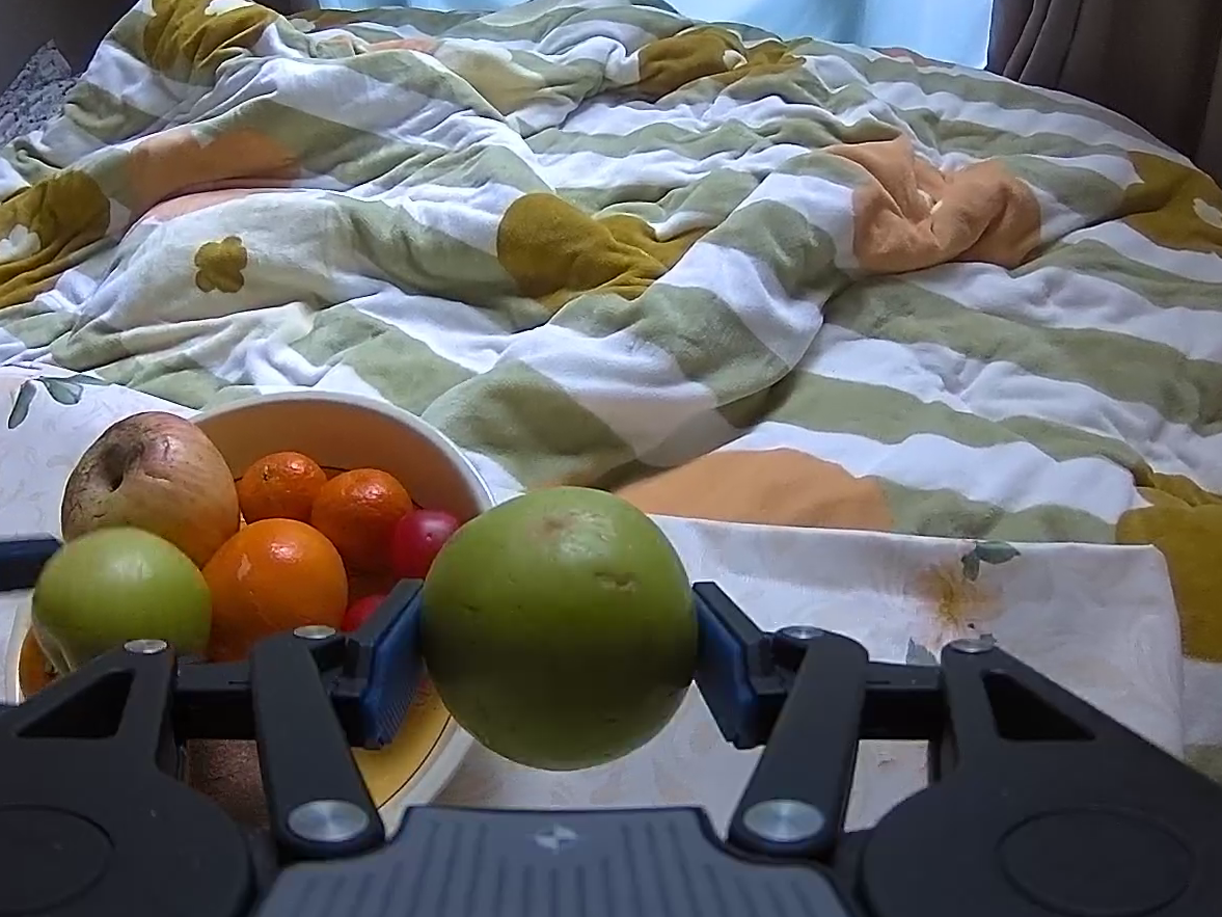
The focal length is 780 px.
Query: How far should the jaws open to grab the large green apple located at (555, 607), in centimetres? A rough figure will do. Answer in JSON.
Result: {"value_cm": 4}
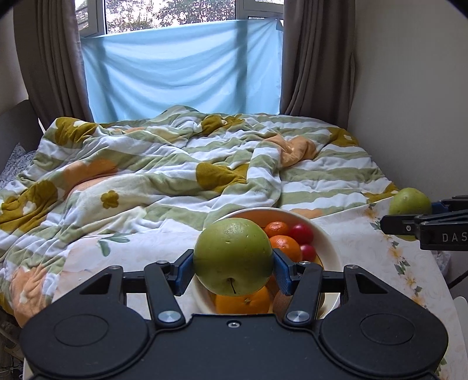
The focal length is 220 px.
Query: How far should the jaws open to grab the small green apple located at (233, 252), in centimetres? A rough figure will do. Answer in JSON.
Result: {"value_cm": 5}
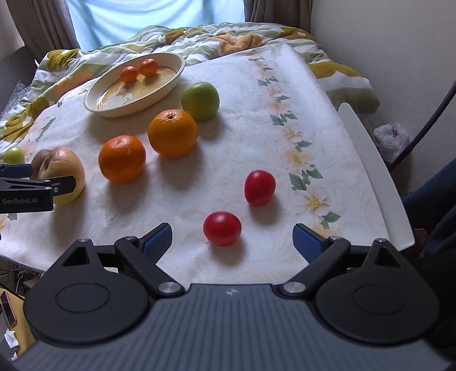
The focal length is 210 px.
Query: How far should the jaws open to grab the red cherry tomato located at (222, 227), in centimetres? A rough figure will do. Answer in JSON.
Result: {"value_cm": 3}
